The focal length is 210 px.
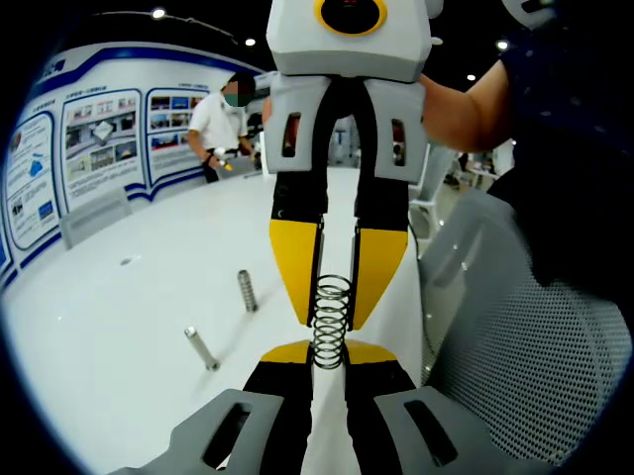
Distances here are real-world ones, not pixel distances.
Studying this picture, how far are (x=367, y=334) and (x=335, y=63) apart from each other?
0.24 metres

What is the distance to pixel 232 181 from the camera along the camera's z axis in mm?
1188

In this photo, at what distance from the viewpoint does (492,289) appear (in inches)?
6.44

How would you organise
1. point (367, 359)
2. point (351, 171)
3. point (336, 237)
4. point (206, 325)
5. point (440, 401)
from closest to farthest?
point (440, 401), point (367, 359), point (206, 325), point (336, 237), point (351, 171)

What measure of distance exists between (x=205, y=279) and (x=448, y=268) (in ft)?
1.24

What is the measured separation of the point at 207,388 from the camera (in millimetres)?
145

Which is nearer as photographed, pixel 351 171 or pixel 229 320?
pixel 229 320

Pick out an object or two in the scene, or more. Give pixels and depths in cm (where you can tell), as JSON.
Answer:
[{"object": "small coil spring", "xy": [330, 321]}, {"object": "thin metal pin", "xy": [202, 349], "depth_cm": 15.1}]

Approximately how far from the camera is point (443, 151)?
1.03m

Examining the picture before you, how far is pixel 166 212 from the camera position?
67.1 centimetres

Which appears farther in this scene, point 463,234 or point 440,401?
point 463,234

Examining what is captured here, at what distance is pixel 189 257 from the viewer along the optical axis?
363 millimetres

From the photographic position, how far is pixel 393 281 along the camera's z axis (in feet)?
1.01

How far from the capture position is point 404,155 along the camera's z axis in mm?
82

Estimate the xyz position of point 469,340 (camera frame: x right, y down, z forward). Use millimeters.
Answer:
(154, 103, 163)

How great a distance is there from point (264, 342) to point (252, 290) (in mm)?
64

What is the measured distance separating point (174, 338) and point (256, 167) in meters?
1.63

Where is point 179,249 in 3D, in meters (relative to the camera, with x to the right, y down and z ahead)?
(-0.319, 0.016, 0.392)
